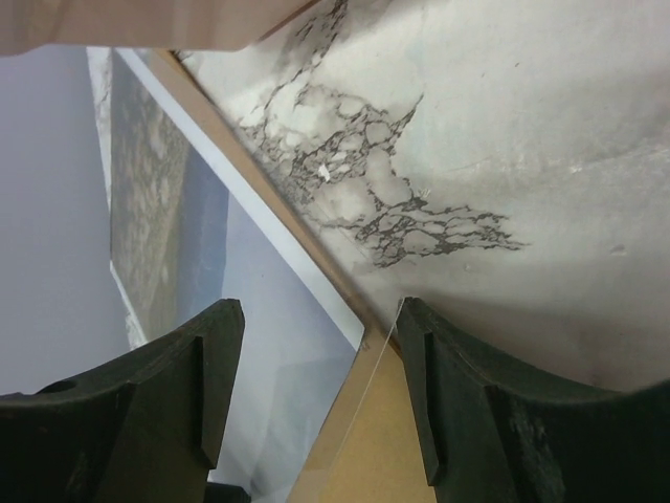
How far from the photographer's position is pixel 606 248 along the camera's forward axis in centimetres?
10.0

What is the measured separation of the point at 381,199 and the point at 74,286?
56.8 centimetres

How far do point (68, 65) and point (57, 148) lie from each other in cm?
11.0

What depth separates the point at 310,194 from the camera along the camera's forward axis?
0.622 feet

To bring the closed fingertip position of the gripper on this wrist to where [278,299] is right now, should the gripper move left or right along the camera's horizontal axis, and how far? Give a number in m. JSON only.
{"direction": "left", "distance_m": 0.026}

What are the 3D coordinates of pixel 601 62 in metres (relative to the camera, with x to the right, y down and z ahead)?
(0.062, -0.045, 0.095)

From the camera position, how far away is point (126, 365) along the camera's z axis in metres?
0.09

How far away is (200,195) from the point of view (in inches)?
11.11

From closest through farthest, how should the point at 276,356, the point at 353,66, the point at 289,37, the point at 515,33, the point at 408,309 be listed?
the point at 515,33 → the point at 408,309 → the point at 353,66 → the point at 289,37 → the point at 276,356

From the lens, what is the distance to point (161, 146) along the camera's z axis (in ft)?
1.08

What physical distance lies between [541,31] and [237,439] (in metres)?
0.30

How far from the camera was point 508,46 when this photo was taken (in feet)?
0.36

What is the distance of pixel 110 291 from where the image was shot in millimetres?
597

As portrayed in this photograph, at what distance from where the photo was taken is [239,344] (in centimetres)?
14.7

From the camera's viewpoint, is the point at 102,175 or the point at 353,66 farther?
the point at 102,175

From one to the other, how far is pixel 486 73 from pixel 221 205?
0.605 feet

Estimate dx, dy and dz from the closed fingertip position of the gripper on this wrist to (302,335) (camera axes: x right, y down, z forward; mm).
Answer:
(-12, 22, 60)

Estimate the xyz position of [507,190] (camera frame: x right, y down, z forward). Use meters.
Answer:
(0.049, -0.018, 0.118)

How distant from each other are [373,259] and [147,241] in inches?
12.24

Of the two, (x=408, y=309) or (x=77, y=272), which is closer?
(x=408, y=309)

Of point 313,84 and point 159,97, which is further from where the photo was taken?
point 159,97

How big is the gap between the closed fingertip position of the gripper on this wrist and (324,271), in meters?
0.04

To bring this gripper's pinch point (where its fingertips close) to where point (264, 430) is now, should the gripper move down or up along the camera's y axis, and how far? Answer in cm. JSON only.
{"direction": "down", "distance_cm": 9.2}

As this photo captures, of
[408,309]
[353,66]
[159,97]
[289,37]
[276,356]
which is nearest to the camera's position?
[408,309]

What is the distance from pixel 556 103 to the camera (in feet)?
0.34

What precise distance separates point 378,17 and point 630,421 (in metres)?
0.14

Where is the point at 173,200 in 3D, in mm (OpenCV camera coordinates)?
(-131, -42, 327)
